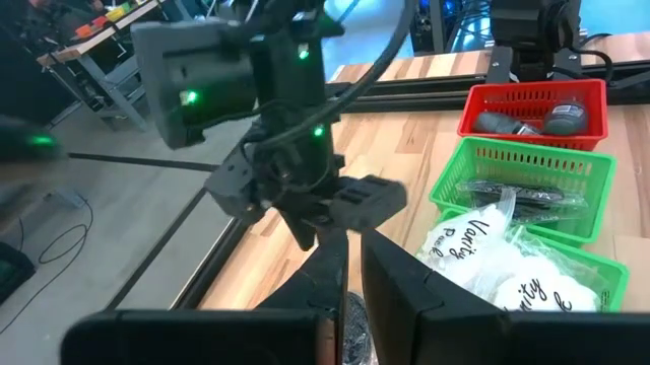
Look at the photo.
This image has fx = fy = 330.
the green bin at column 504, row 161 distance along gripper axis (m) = 0.285
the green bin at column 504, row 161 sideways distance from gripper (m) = 0.202 right
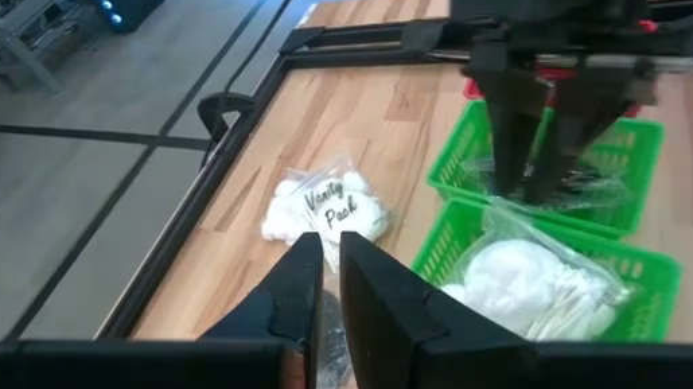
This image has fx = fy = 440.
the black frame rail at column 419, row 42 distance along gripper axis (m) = 0.183
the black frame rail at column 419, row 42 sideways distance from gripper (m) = 0.066 right
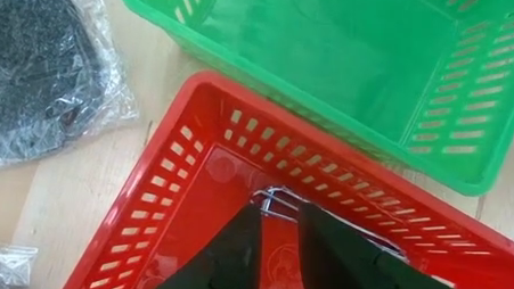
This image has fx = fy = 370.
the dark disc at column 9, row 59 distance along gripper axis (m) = 0.076
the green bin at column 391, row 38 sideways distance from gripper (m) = 0.065 right
